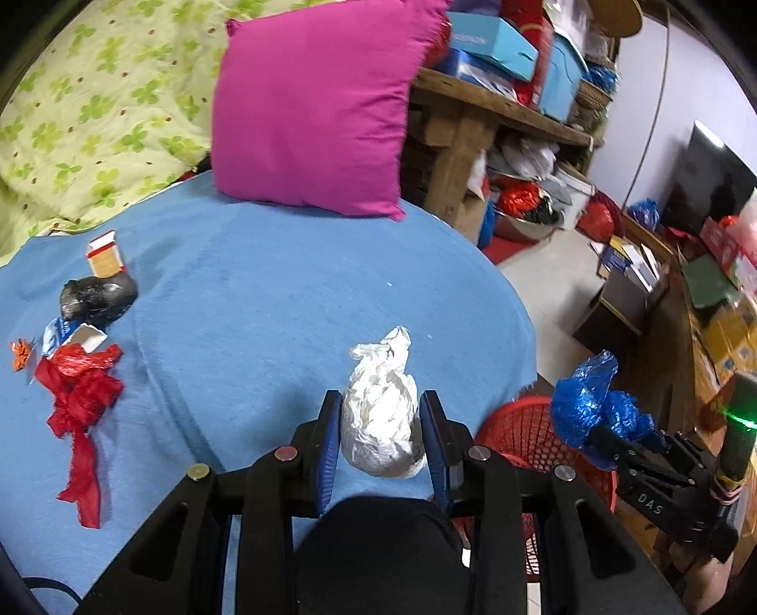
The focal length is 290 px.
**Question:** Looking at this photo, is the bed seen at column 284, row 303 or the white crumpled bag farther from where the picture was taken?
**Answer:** The bed.

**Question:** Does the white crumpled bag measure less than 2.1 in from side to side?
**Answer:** Yep.

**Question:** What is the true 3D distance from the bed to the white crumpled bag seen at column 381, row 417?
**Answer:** Approximately 9.0 in.

